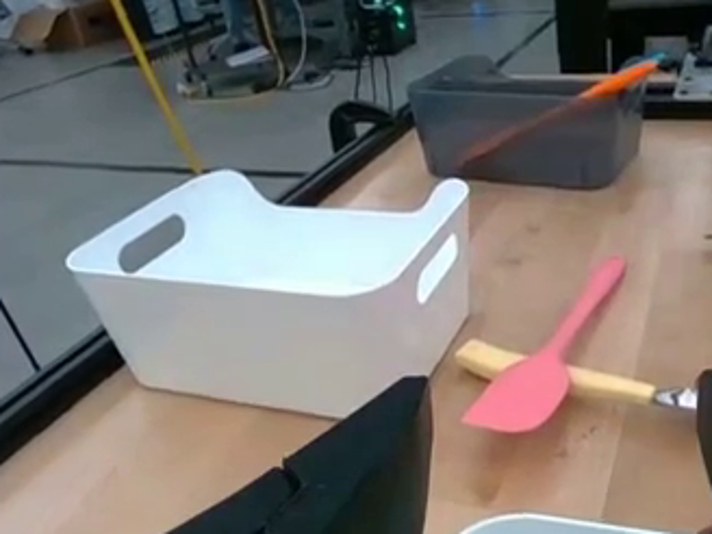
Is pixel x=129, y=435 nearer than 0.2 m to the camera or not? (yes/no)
No
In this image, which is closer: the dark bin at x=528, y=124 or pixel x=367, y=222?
Pixel x=367, y=222
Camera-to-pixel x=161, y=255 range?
Roughly 0.459 m
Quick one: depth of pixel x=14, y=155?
Roughly 3.687 m
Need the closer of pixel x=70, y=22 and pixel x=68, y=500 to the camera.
Pixel x=68, y=500
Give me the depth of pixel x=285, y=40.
Roughly 4.059 m
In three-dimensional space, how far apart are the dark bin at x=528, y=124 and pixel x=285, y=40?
Roughly 3.729 m
